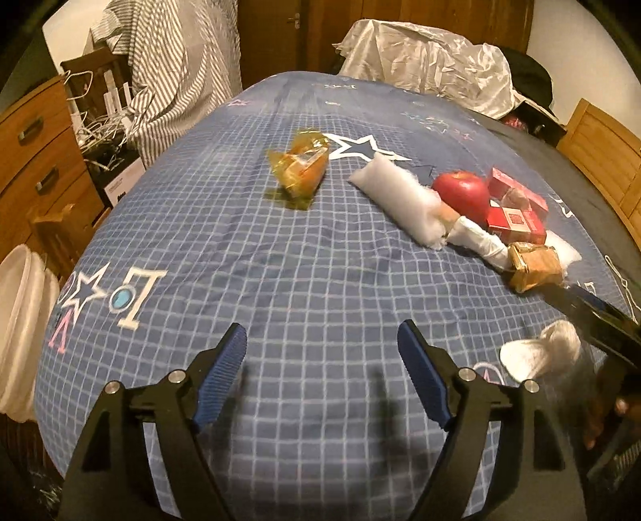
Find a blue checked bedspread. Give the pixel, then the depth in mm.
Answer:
[281,257], 204 mm

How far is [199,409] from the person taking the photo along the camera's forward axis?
62 millimetres

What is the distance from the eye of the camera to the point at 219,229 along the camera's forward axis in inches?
8.60

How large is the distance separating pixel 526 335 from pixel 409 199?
178 millimetres

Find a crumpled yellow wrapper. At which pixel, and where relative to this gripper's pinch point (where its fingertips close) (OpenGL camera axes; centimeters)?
[301, 168], offset (-2.2, 13.4, -10.6)

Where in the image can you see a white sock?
(537, 353)

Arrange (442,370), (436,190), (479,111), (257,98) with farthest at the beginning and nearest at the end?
(479,111) > (257,98) > (436,190) > (442,370)

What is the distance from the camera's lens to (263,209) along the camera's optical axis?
241 mm

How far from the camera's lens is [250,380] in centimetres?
13.7

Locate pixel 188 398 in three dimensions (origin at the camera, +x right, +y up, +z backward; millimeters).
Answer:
(-44, -43, -64)

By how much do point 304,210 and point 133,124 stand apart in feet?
3.389

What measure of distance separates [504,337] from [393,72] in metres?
1.519

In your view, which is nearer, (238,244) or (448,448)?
(448,448)

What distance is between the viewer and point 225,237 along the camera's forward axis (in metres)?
0.212

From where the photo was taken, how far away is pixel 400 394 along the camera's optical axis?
0.455 ft

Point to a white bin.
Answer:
(20, 333)

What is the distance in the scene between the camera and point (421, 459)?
0.109 m

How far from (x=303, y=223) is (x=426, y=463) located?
0.224 m

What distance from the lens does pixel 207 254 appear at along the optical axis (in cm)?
19.8

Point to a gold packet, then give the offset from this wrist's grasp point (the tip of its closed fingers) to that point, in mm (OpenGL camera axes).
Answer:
(535, 267), offset (220, 35, -55)

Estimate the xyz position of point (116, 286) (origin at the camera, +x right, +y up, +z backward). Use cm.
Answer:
(-18.4, -1.8, -16.2)

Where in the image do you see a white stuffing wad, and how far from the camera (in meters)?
[405,200], 0.225 meters

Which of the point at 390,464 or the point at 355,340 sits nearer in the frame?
the point at 390,464
